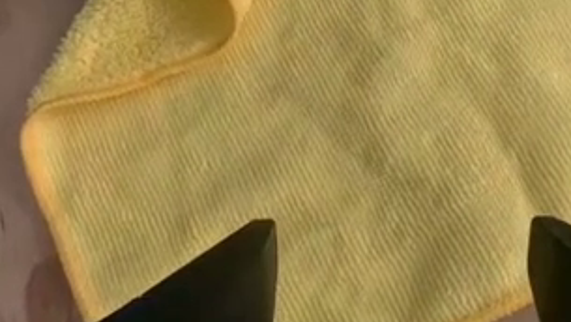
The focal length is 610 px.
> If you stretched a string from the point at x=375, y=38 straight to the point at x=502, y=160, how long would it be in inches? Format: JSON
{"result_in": 2.5}
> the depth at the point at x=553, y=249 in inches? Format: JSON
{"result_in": 3.5}
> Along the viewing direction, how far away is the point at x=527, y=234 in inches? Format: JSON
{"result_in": 7.7}
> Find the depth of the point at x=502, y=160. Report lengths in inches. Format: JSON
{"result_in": 8.0}
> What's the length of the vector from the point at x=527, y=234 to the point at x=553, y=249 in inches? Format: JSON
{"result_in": 4.5}
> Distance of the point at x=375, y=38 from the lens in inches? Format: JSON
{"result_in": 8.7}
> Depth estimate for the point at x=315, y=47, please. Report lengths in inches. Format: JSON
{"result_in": 8.8}
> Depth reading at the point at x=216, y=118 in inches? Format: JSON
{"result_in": 8.8}
